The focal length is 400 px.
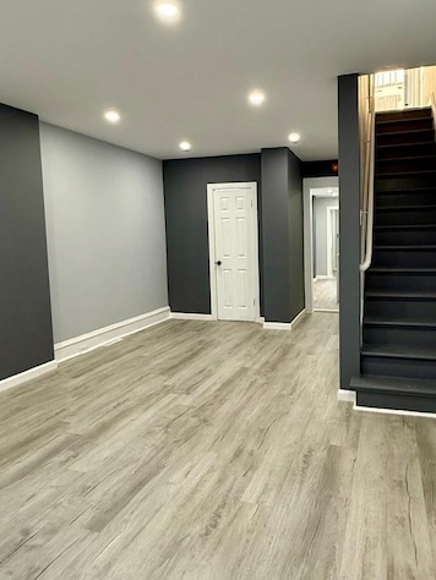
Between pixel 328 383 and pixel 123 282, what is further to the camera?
pixel 123 282

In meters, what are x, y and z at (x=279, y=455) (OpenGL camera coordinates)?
(0.40, -1.02, -2.51)

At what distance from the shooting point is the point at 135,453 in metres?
2.66

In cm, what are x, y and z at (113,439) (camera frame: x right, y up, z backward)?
(-69, -101, -286)

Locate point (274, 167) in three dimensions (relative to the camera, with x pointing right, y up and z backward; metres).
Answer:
(0.83, 1.75, -5.50)

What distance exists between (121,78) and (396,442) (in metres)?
3.34

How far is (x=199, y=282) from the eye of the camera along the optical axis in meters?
6.51

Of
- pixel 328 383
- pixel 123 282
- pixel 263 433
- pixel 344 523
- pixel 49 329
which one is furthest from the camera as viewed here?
pixel 123 282

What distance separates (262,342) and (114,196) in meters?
2.77

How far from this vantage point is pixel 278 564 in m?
1.69

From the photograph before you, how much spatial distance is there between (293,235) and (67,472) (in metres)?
4.28

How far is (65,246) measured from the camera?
4.76 m

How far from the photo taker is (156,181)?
20.9ft

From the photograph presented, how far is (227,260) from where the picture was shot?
6272 millimetres

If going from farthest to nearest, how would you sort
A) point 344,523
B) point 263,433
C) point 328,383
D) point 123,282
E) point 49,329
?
point 123,282 → point 49,329 → point 328,383 → point 263,433 → point 344,523

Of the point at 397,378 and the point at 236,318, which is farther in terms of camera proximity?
the point at 236,318

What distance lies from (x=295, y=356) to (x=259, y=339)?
87 centimetres

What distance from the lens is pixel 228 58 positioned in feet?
9.00

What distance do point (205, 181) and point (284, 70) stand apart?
11.0ft

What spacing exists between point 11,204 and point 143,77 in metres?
1.83

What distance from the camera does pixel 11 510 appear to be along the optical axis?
2.20m

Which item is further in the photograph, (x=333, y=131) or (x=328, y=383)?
(x=333, y=131)

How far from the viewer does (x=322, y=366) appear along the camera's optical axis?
163 inches
